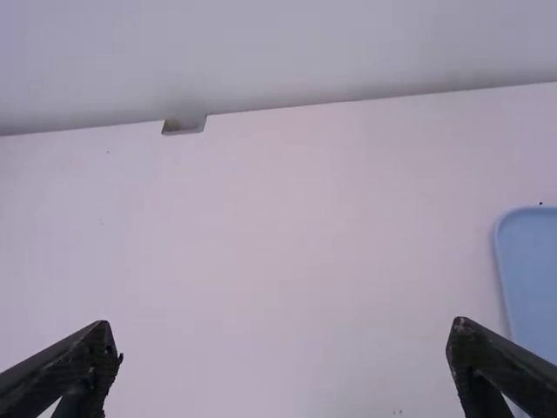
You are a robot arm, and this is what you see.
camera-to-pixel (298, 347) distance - 30.9 cm
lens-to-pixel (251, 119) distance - 46.6 cm
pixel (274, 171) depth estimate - 41.4 cm
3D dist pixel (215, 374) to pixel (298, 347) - 8.1 cm
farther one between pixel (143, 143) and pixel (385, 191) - Pixel (143, 143)
